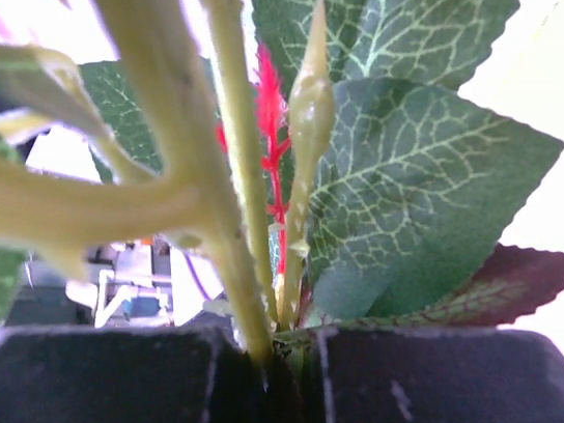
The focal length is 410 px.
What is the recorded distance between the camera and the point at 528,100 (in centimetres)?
31.2

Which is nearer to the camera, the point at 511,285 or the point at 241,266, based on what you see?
the point at 241,266

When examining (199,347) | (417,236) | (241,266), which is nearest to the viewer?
(199,347)

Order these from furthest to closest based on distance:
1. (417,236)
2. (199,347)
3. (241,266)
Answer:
1. (417,236)
2. (241,266)
3. (199,347)

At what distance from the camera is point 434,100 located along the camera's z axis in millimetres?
88

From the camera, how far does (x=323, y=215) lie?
0.332ft

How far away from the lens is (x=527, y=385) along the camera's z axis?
0.101 feet

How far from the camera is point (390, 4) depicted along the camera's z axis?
8.7cm

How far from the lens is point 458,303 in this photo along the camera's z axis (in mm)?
95

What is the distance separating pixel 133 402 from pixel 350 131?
7.7 centimetres

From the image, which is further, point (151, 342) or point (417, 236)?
point (417, 236)

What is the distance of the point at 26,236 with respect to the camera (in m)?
0.054

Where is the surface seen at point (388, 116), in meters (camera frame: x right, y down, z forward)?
(0.024, -0.022, 0.092)

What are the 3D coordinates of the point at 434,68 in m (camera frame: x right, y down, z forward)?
(0.034, -0.032, 0.089)

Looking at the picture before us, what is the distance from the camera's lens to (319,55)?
0.092 m

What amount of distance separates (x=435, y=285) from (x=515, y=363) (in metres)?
0.066

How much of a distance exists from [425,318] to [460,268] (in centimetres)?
1.4

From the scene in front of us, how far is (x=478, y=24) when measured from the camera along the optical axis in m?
0.085

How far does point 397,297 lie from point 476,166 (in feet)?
0.115

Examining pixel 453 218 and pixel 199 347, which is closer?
pixel 199 347

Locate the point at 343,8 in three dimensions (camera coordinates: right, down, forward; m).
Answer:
(0.014, -0.045, 0.089)
